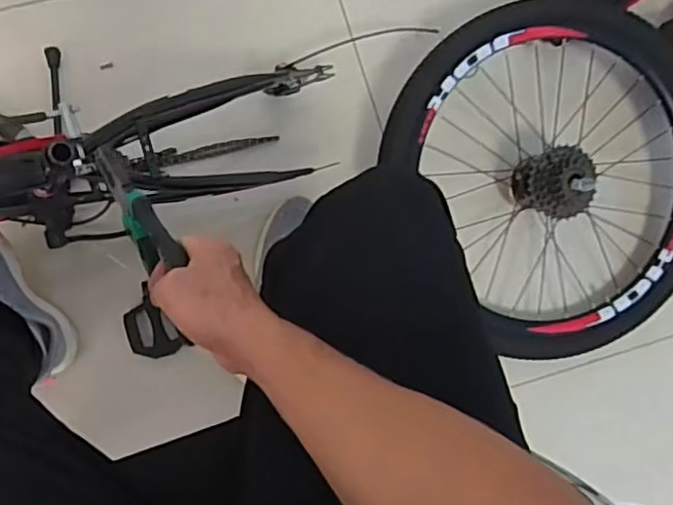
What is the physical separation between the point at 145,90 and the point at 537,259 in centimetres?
67.1

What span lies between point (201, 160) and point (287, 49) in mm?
240

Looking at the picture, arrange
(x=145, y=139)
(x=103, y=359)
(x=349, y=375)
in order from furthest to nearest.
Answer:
(x=103, y=359) > (x=145, y=139) > (x=349, y=375)

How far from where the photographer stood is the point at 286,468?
47.1 cm

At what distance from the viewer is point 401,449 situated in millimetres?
383

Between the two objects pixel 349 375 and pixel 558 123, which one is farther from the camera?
pixel 558 123

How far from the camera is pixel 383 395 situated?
15.82 inches

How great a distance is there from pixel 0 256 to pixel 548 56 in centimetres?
83.1

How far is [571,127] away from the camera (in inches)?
40.17

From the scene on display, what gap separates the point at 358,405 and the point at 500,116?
2.386 feet

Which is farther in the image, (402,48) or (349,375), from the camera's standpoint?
(402,48)

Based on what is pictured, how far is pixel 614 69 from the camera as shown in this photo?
104.7 centimetres

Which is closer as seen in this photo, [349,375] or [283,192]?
[349,375]

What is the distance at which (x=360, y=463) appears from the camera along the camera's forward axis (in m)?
0.394

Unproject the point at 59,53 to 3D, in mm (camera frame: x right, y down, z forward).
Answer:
(-431, -309, 953)

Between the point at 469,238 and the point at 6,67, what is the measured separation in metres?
0.770

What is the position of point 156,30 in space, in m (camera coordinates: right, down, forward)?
(-0.294, -0.356, 1.014)

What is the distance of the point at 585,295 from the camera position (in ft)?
3.543

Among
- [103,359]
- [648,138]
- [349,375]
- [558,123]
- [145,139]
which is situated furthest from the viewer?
[648,138]

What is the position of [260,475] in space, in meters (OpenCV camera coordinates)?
(-0.058, 0.164, 0.468)

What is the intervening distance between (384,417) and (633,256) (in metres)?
0.831

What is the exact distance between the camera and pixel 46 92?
944mm

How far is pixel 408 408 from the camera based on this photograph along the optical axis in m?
0.393
